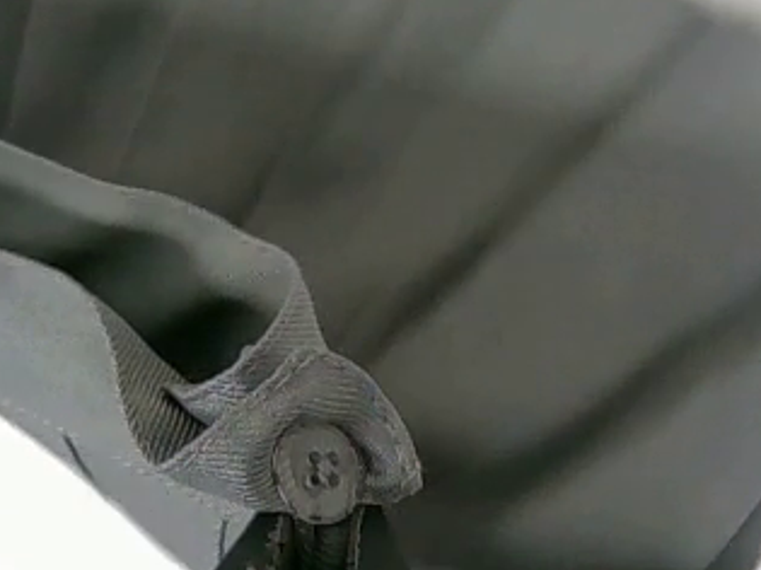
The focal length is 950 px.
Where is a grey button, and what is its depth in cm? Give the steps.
Pixel: (320, 469)
Endpoints: (317, 423), (317, 522)
Apparent span = 522 - 423 = 99 px
Actual span ≈ 1.5 cm
Depth = focal length · actual span / apparent span = 950 · 1.5 / 99 = 14.4 cm
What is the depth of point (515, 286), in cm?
31.5
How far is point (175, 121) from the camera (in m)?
0.350
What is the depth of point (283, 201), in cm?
34.2
